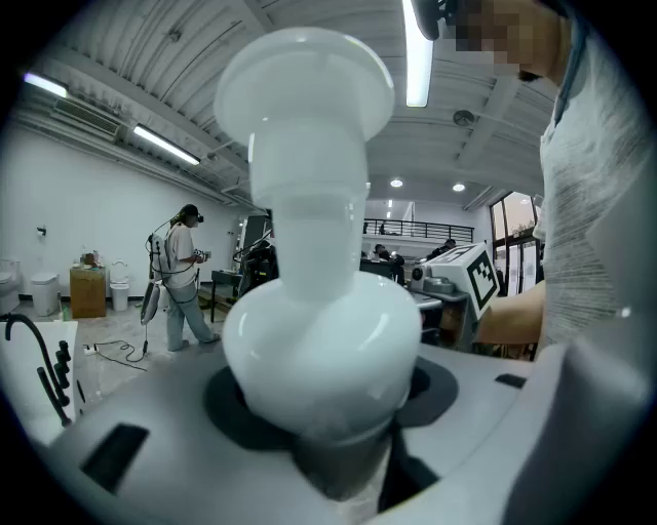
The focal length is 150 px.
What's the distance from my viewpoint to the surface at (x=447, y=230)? It's roughly 6.43 m from the lens.
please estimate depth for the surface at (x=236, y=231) Somewhere near 4.28 m.
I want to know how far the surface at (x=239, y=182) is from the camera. Its depth is about 3.04 m.
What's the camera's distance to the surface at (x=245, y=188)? The camera is 3.04 m from the surface at (x=245, y=188).
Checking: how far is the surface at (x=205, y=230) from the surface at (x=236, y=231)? That's roughly 1.04 m.
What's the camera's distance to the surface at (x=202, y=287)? The depth is 3.24 m.
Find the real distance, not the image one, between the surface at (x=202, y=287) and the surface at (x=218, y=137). Estimated: 3.34 m.
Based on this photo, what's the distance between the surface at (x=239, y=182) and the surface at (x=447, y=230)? Around 8.49 m.
